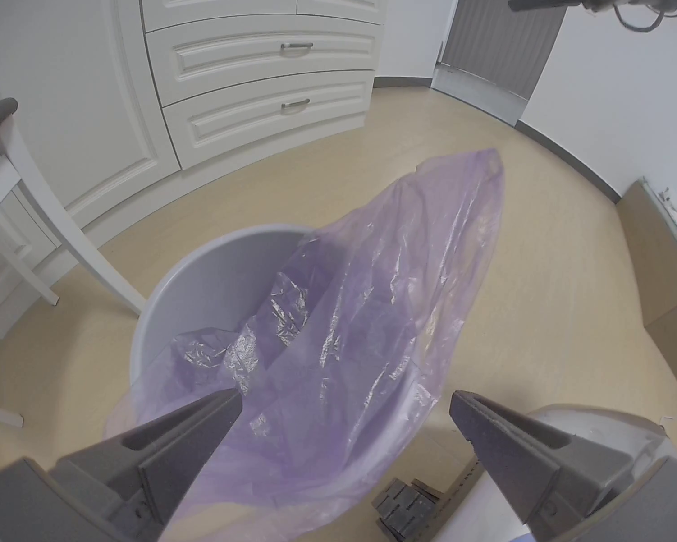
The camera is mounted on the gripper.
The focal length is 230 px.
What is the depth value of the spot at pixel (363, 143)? It's 88 centimeters away.
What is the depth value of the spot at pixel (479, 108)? It's 175 centimeters away.
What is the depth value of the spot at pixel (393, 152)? It's 85 centimeters away.
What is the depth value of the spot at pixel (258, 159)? It's 73 centimeters away.
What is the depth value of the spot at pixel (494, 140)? It's 120 centimeters away.
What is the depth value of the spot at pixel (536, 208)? It's 77 centimeters away.
